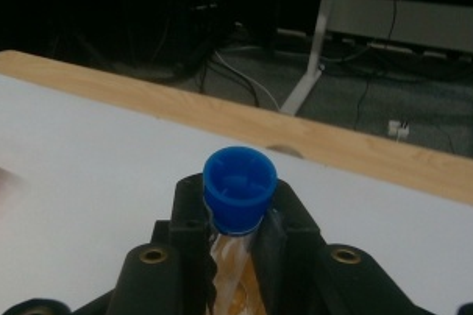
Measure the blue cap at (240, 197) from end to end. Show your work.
Real size ≈ 2.3 cm
Edges: (240, 147), (240, 234)
Size in the image = 234 - 147 = 87 px
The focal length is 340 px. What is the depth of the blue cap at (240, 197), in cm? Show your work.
Distance = focal length · real size / size in the image = 340 · 2.3 / 87 = 9.0 cm
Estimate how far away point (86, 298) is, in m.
0.254
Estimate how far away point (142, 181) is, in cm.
33.8
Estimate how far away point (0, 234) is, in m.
0.299
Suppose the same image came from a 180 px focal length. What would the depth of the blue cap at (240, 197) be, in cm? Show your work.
Distance = focal length · real size / size in the image = 180 · 2.3 / 87 = 4.8 cm
